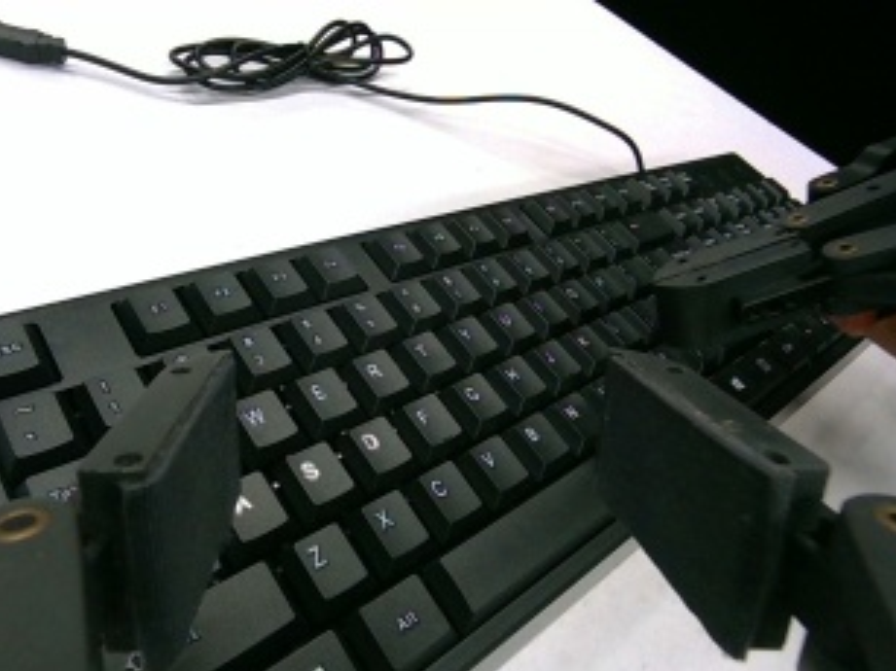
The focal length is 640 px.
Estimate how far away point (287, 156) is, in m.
0.273
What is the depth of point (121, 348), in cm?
16.1
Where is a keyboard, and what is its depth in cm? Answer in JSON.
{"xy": [418, 336], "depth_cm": 19.3}
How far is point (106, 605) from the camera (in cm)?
6.8
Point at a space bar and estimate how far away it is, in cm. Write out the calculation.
Location: (485, 573)
Endpoints: (503, 516), (540, 572)
Size in pixels = sqrt((540 - 503)^2 + (572 - 516)^2) = 67 px
Actual size ≈ 1.6 cm
Distance from the camera = focal length * actual size / size in pixels = 640 * 1.6 / 67 = 15.3 cm
